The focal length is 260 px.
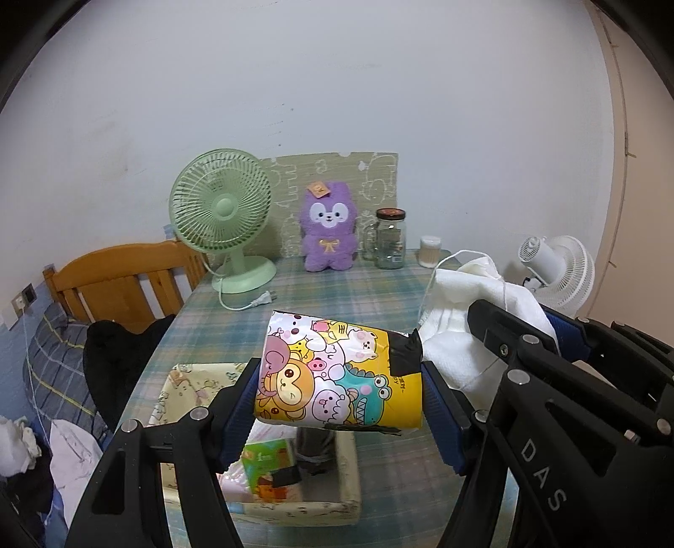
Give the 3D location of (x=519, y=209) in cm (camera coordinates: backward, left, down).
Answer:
(-67.8, -59.5, -28.3)

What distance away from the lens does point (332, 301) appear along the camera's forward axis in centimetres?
51.8

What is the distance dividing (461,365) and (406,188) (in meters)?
0.627

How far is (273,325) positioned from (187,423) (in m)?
0.059

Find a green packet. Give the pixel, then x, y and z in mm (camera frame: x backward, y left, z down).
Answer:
(263, 464), at (-196, 71, 157)

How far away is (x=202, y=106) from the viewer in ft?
1.517

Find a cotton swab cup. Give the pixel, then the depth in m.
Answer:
(429, 251), 0.609 m

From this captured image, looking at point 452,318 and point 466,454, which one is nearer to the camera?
point 466,454

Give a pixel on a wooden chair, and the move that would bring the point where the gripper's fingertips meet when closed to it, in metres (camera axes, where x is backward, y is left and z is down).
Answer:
(118, 274), offset (-0.515, 0.760, -0.104)

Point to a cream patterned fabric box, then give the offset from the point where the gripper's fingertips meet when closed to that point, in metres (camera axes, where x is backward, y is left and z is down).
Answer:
[345, 476], offset (-0.025, -0.004, 0.098)

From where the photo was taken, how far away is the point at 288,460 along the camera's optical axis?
0.198 m

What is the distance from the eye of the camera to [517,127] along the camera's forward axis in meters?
0.530

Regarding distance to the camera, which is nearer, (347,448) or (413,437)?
(347,448)

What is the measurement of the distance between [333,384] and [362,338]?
25 millimetres

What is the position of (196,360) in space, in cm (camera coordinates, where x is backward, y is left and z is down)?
(-38.4, 24.4, 11.1)

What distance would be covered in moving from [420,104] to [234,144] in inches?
19.21

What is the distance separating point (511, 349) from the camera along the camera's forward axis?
8.1cm

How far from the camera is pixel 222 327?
460 mm

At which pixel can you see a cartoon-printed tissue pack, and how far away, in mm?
(337, 375), 101 mm

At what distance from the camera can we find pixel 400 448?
10.09 inches

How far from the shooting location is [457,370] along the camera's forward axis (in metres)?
0.112

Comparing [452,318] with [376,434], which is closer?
[452,318]

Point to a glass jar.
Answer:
(389, 238)
